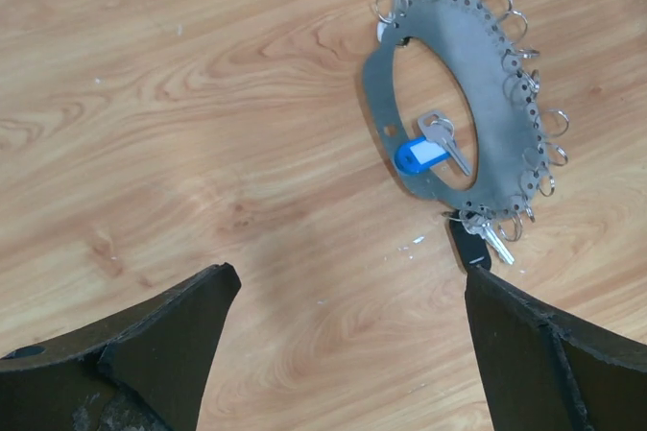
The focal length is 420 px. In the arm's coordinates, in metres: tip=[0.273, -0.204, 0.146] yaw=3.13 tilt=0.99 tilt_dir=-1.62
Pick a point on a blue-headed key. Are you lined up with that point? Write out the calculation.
Blue-headed key: at (418, 155)
Going straight down, the gripper lands at: (332, 271)
Offset right in the image: about 0.056 m
Offset up in the image: about 0.079 m
Image right, in the arm's axes = (cos(yaw), sin(yaw)) = (cos(3.13), sin(3.13)) = (-1.000, 0.012)
Image up, in the arm's axes = (-sin(yaw), cos(yaw)) = (-0.012, -1.000)
Move = offset right * image right + offset up * image up = 0.056 * (-1.000, 0.012) + 0.079 * (-0.012, -1.000) = (-0.057, -0.078) m
Target = tip + move = (0.273, -0.204) + (-0.057, -0.078) = (0.216, -0.282) m
Length of the move = sqrt((-0.057)^2 + (-0.078)^2) = 0.097 m
Lined up (within 0.02 m)? 0.097 >= 0.02, so no
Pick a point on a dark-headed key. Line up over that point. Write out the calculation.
Dark-headed key: at (466, 247)
Going straight down, the gripper lands at: (332, 271)
Offset right in the image: about 0.092 m
Offset up in the image: about 0.018 m
Image right, in the arm's axes = (cos(yaw), sin(yaw)) = (cos(3.13), sin(3.13)) = (-1.000, 0.012)
Image up, in the arm's axes = (-sin(yaw), cos(yaw)) = (-0.012, -1.000)
Move = offset right * image right + offset up * image up = 0.092 * (-1.000, 0.012) + 0.018 * (-0.012, -1.000) = (-0.092, -0.017) m
Target = tip + move = (0.273, -0.204) + (-0.092, -0.017) = (0.181, -0.221) m
Length of the move = sqrt((-0.092)^2 + (-0.017)^2) = 0.094 m
Lined up already (within 0.02 m)? 0.094 >= 0.02, so no
